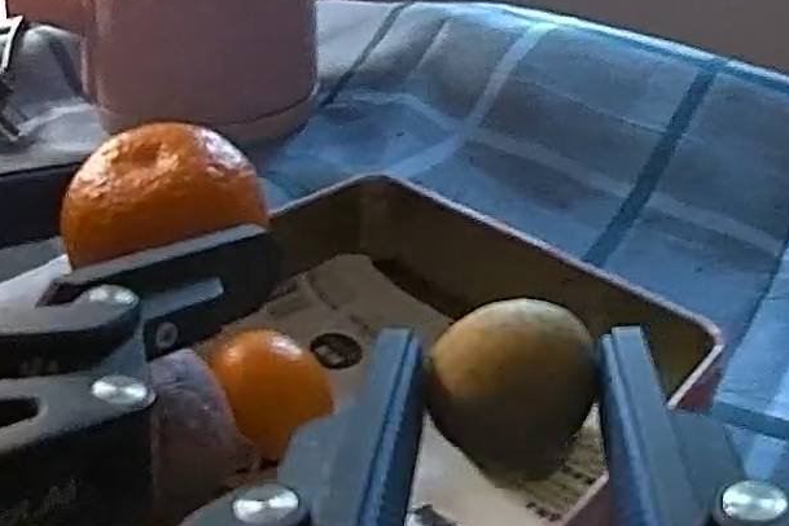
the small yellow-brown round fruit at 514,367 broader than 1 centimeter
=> yes
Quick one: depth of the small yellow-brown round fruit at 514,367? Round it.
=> 11 centimeters
